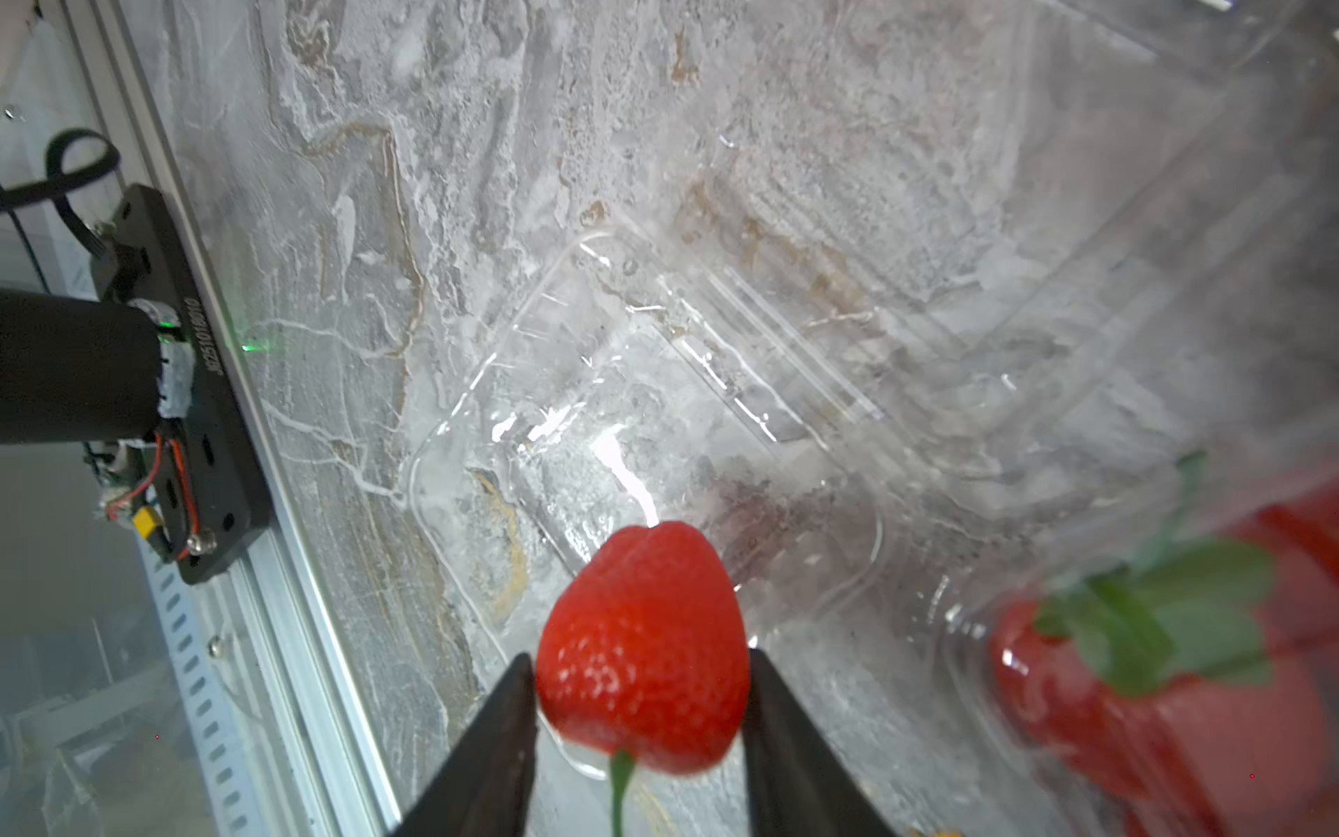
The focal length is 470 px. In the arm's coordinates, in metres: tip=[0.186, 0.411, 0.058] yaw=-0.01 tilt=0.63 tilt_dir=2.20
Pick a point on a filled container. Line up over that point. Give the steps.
Filled container: pixel (1159, 695)
Where the gripper would land: (645, 679)
Offset right in the image: about 0.080 m
Offset up in the image: about 0.011 m (measured parallel to the ground, though from here the point appears below the landing spot)
Image right, in the arm's axes = (cos(yaw), sin(yaw)) = (cos(-0.01), sin(-0.01)) = (1.000, -0.010)
Image up, in the arm's axes = (-sin(yaw), cos(yaw)) = (0.010, 1.000)
Move = offset right * image right + offset up * image up = 0.080 * (1.000, -0.010) + 0.011 * (0.010, 1.000) = (0.080, 0.010) m
Goal = tip + move = (0.186, 0.411) + (0.080, 0.010) = (0.266, 0.421) m
Length of the move = sqrt(0.080^2 + 0.010^2) = 0.081 m
Lined up before the move (within 0.02 m)? 0.081 >= 0.02, so no
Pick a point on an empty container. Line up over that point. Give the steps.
Empty container: pixel (615, 378)
Where the gripper would land: (645, 679)
Offset right in the image: about -0.029 m
Offset up in the image: about 0.062 m
Image right, in the arm's axes = (cos(yaw), sin(yaw)) = (cos(-0.01), sin(-0.01)) = (1.000, -0.010)
Image up, in the arm's axes = (-sin(yaw), cos(yaw)) = (0.010, 1.000)
Move = offset right * image right + offset up * image up = -0.029 * (1.000, -0.010) + 0.062 * (0.010, 1.000) = (-0.028, 0.062) m
Goal = tip + move = (0.186, 0.411) + (-0.028, 0.062) = (0.158, 0.473) m
Length of the move = sqrt((-0.028)^2 + 0.062^2) = 0.068 m
Lined up before the move (within 0.02 m)? 0.068 >= 0.02, so no
